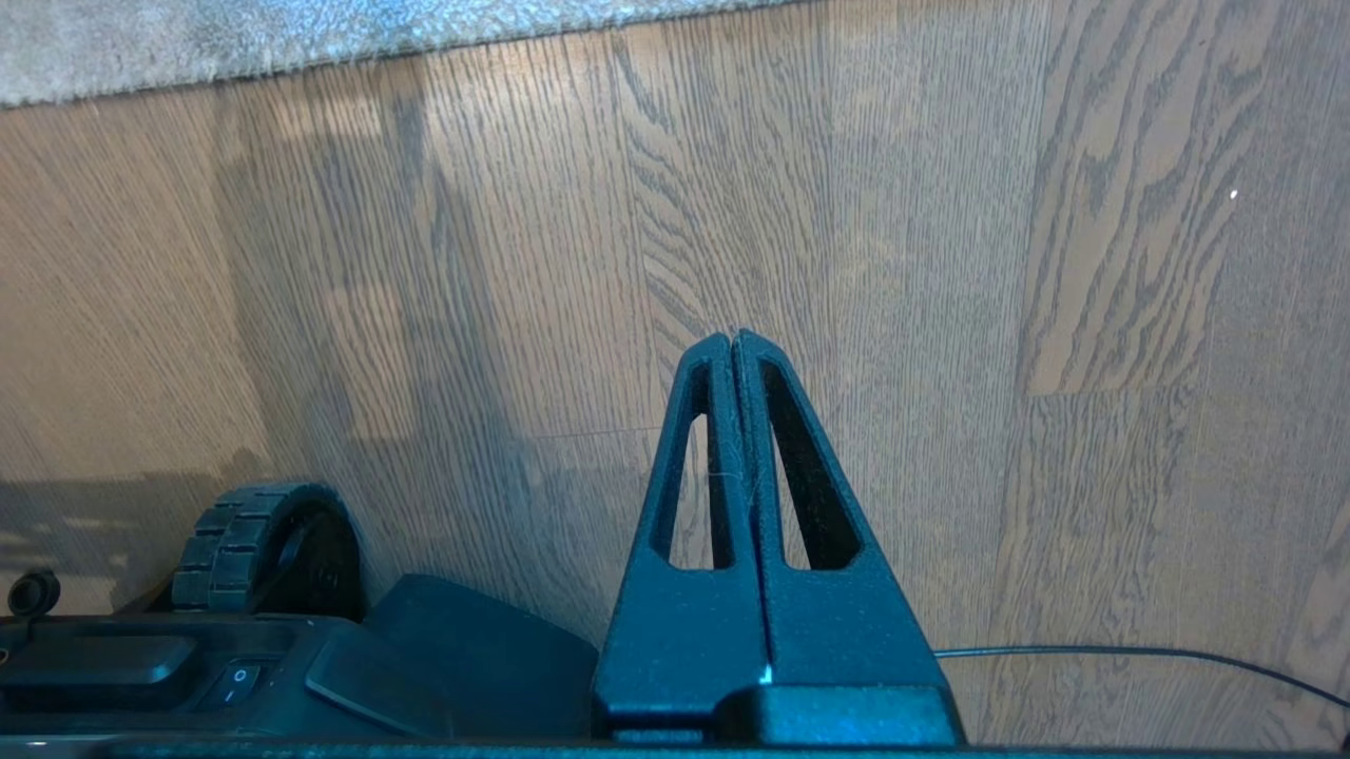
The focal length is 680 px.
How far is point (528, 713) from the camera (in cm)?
46.2
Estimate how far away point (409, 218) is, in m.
0.450
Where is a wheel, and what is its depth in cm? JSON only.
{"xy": [269, 551], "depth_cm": 45.5}
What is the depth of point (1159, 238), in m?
0.431
